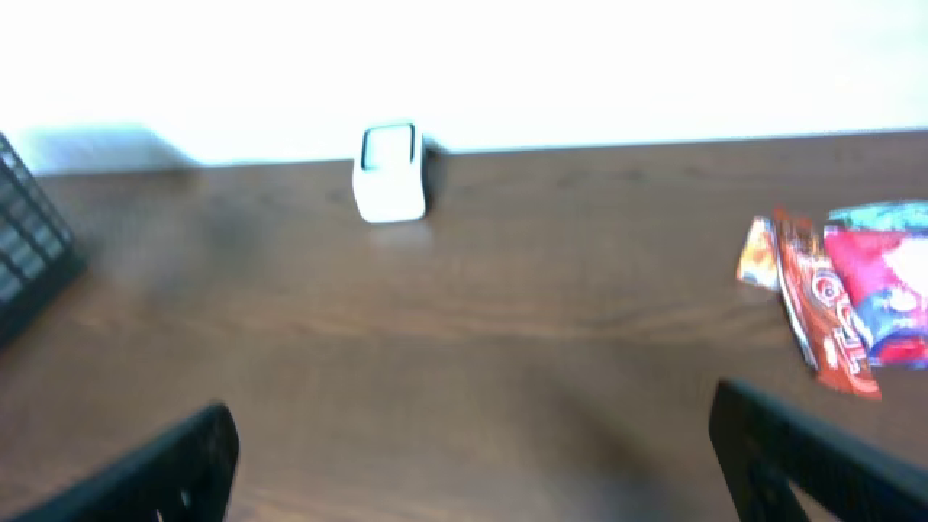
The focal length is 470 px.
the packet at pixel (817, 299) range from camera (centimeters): 41.3
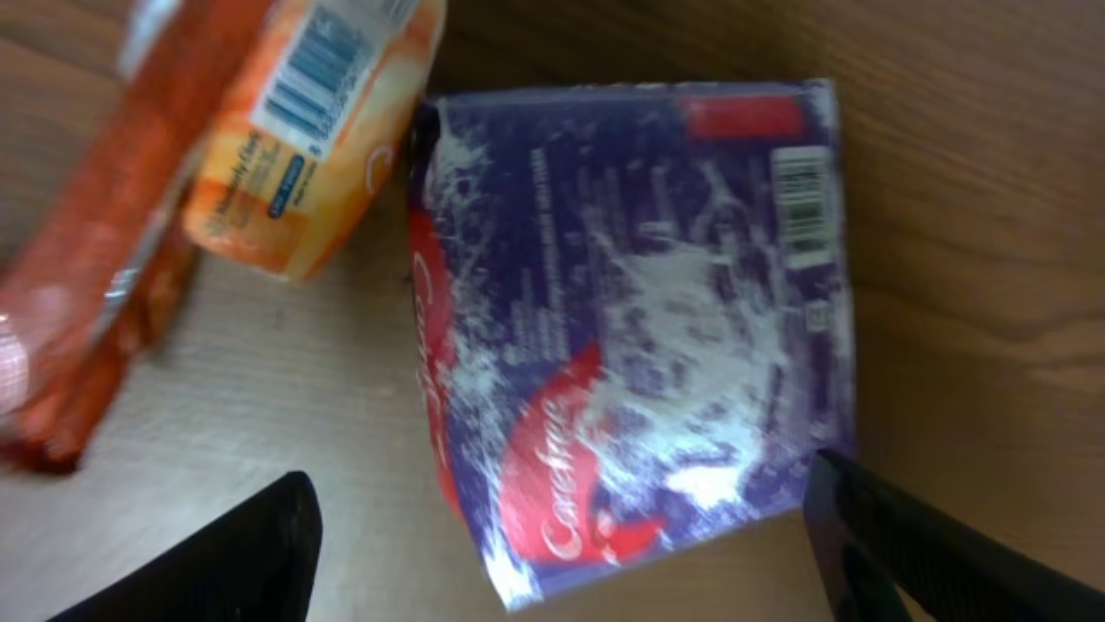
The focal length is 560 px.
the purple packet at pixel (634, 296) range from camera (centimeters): 13.1
